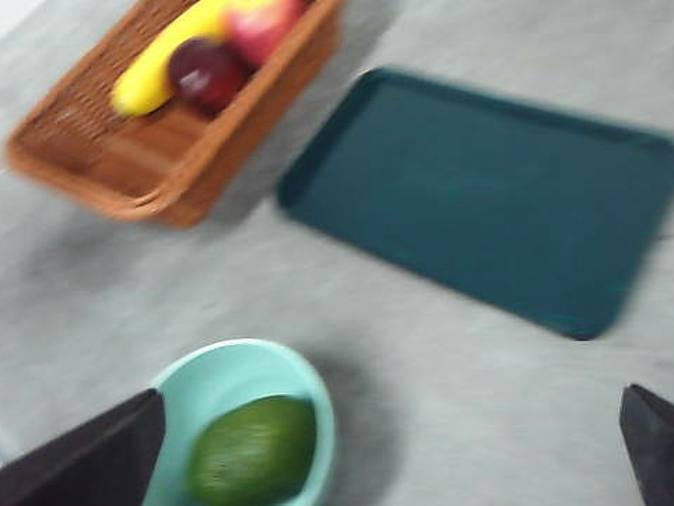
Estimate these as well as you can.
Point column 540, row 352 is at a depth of 36.3 cm.
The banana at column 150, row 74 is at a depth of 54.8 cm.
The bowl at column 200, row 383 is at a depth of 38.3 cm.
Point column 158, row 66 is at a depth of 54.9 cm.
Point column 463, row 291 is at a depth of 39.5 cm.
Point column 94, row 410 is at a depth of 44.3 cm.
